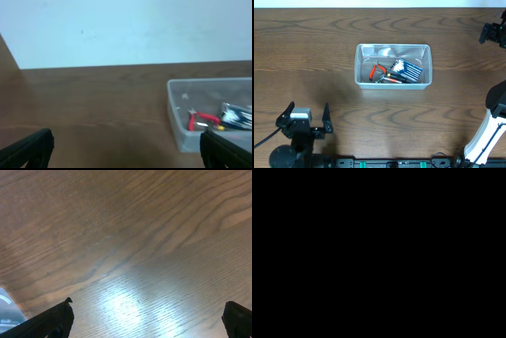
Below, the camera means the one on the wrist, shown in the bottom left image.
Is the container at (1, 310) less than 0.6 m from the gripper's fingertips? Answer in JSON.
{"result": true}
